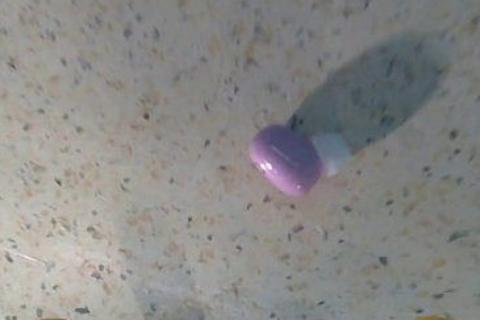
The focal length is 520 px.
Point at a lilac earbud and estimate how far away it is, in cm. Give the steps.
Location: (292, 161)
Edges: (263, 175), (328, 133)
Apparent size = √((328 - 263)² + (175 - 133)²) = 77 px
Real size ≈ 2.2 cm
Depth = focal length × real size / apparent size = 520 × 2.2 / 77 = 14.9 cm
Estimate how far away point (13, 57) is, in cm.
17.8
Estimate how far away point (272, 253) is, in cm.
15.7
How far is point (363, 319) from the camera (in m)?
0.150
